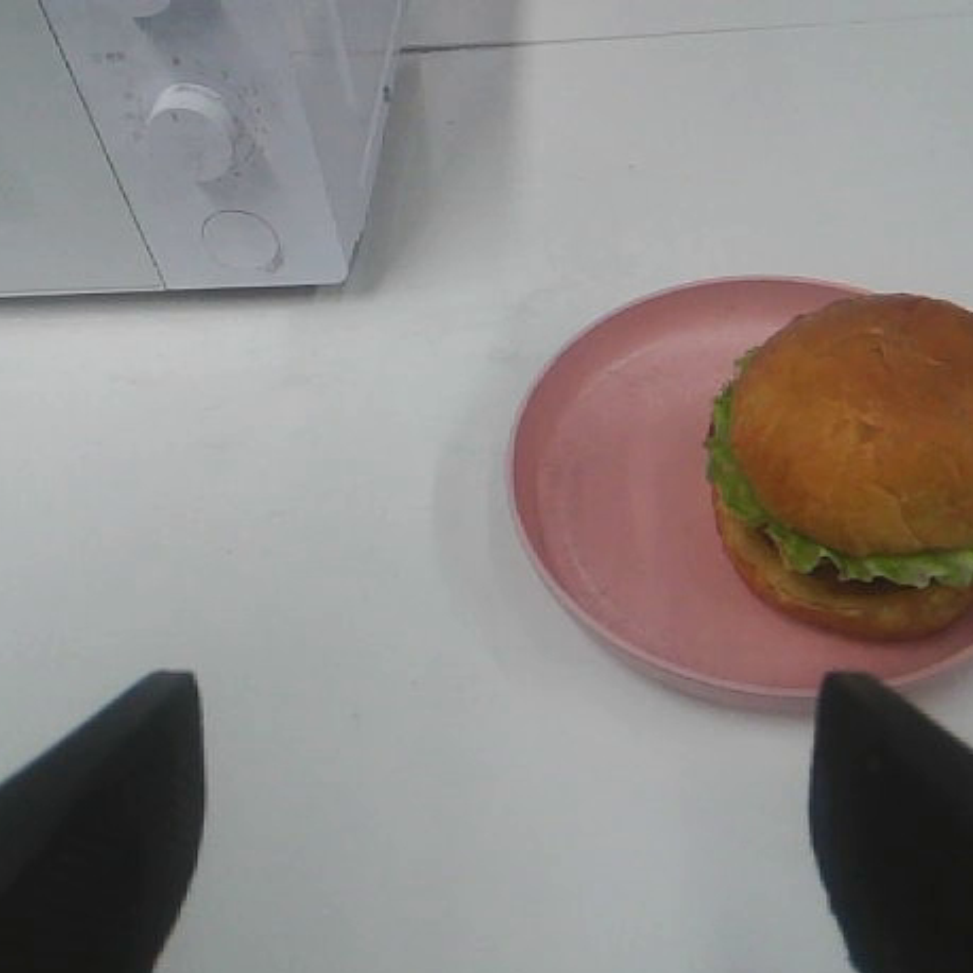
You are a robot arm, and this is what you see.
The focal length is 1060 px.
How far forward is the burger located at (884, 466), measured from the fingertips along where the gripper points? 0.206 metres.
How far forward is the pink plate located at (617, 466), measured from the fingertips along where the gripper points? 0.320 metres.
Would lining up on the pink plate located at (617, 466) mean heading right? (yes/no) Yes.
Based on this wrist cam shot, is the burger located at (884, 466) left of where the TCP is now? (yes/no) No.
